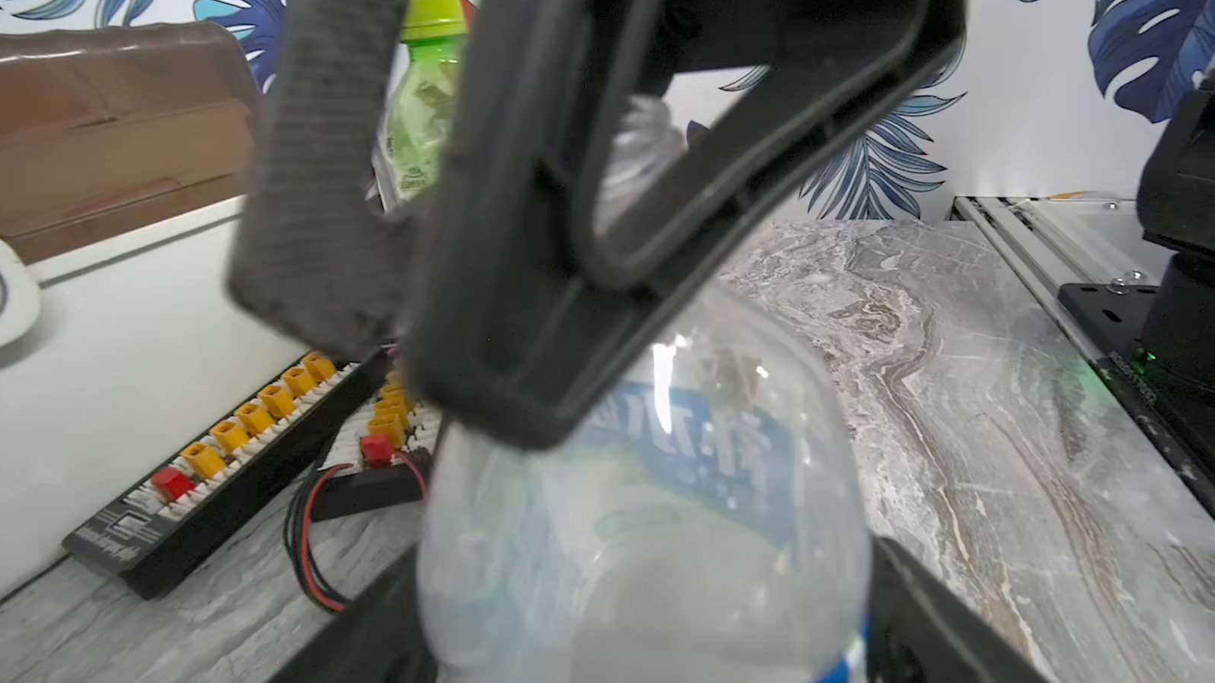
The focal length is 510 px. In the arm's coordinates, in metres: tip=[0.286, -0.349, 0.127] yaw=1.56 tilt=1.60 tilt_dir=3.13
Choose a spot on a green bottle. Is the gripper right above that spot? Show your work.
Green bottle: pixel (419, 112)
Where the gripper would land: below the image
Error right in the image ~ -0.106 m
Error up in the image ~ 0.179 m
Image right, in the arm's axes = (cos(yaw), sin(yaw)) = (cos(1.56), sin(1.56)) = (0.011, 1.000)
Image up, in the arm's axes = (-sin(yaw), cos(yaw)) = (-1.000, 0.011)
Move = error right * image right + error up * image up = -0.106 * (0.011, 1.000) + 0.179 * (-1.000, 0.011) = (-0.180, -0.104) m
New position = tip + move = (0.286, -0.349) + (-0.180, -0.104) = (0.106, -0.453) m
Length of the move = sqrt((-0.180)**2 + (-0.104)**2) = 0.208 m
Lined up (within 0.02 m)? 0.208 >= 0.02, so no
